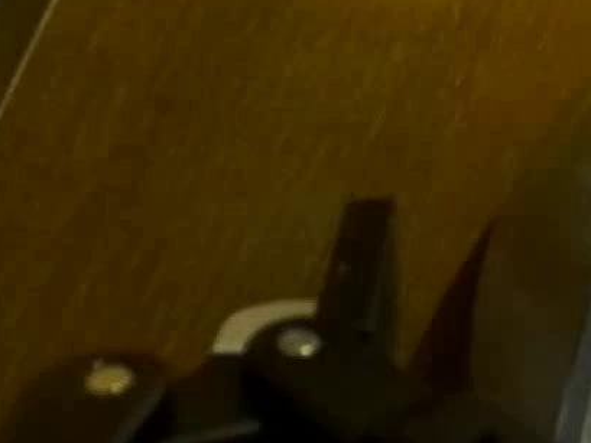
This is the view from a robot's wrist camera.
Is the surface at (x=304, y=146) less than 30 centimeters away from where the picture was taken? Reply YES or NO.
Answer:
YES.
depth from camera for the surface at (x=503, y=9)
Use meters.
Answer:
0.227 meters.
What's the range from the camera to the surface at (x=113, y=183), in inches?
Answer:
7.7 inches.
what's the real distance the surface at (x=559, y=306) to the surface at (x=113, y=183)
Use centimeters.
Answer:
8.3 centimeters.
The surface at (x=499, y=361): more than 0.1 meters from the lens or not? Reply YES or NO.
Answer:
YES.
